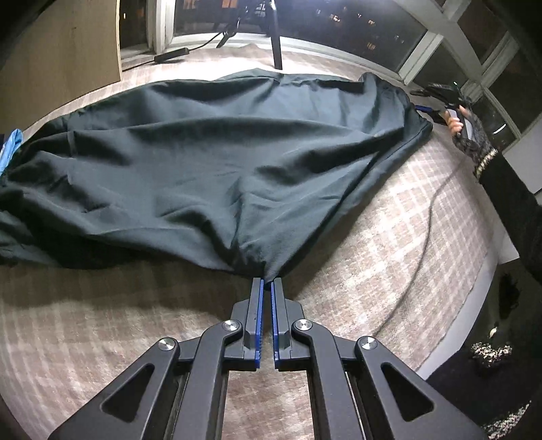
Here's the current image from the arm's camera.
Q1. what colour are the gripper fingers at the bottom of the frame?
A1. black

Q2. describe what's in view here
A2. A gripper's black jaws are at a dark piece of fabric spread over a pale checked surface, with a person's arm holding another device at the right.

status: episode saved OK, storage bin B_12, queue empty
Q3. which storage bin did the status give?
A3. B_12

Q4. Depth reading at the point at (x=423, y=126)?
A4. 34.0 cm

Q5. How far off is the dark garment located at (x=217, y=159) from whoever took this picture?
A5. 18.4 cm

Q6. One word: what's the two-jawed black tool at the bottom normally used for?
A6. gripping

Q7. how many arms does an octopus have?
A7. eight

